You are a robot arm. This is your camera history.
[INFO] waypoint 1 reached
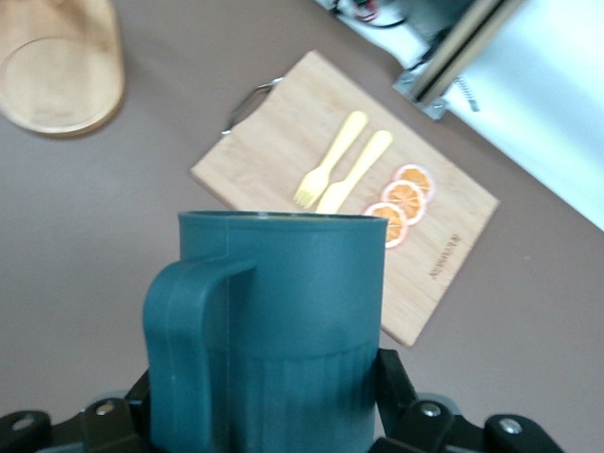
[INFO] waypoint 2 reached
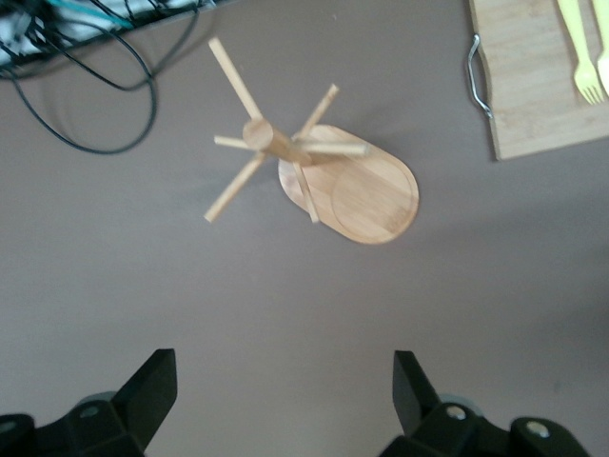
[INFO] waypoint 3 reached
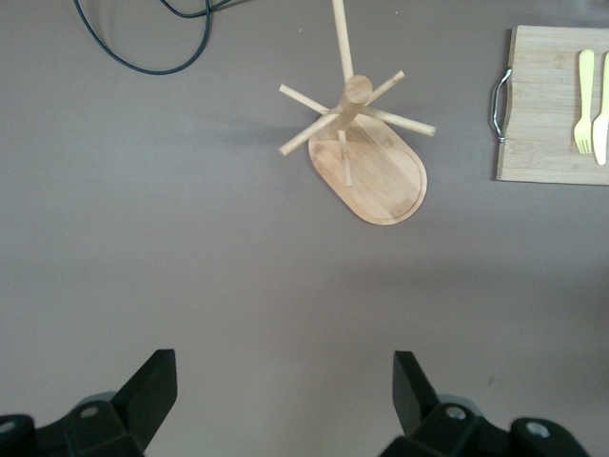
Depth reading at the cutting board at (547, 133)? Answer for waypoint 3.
around 58.8 cm

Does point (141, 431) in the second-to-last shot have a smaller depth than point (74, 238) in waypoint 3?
yes

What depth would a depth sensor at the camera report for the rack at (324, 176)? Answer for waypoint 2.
around 55.5 cm

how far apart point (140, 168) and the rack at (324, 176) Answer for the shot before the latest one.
around 30.2 cm

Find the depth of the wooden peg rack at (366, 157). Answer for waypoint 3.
around 60.1 cm

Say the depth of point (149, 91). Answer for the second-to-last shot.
around 58.1 cm

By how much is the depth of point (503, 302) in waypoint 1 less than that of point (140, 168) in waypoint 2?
9.6 cm

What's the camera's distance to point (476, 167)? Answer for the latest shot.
around 61.2 cm

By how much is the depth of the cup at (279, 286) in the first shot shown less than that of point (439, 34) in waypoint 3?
47.3 cm

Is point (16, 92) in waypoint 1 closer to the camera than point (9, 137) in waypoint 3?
yes

